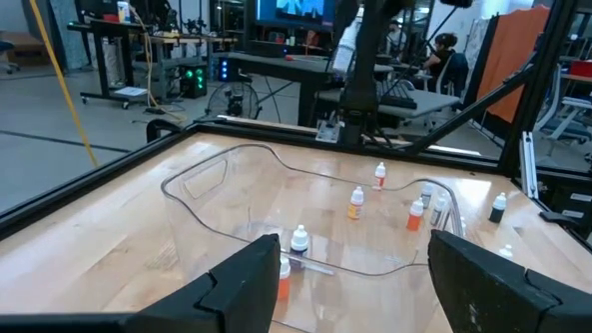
what's the side-to-side gap from the fingers to the bottle at (355,205)
4.1 centimetres to the right

Sideways, where's the white cap at (300,235) compared to the fingertips?
3.4 centimetres to the left

how much further forward from the gripper tips to the white cap at (300,235)
21.3 centimetres

remaining end effector advance to the bottle at (355,205)?
36.7 centimetres

